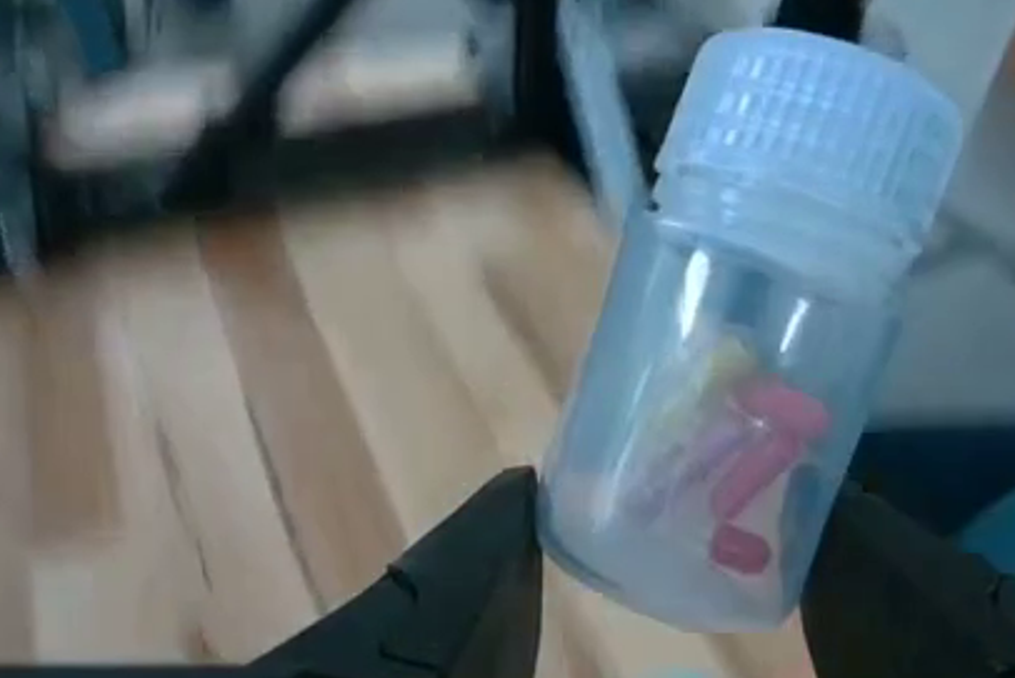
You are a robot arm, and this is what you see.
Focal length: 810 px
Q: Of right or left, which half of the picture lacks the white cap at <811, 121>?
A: left
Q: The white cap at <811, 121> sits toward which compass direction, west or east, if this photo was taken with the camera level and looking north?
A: east
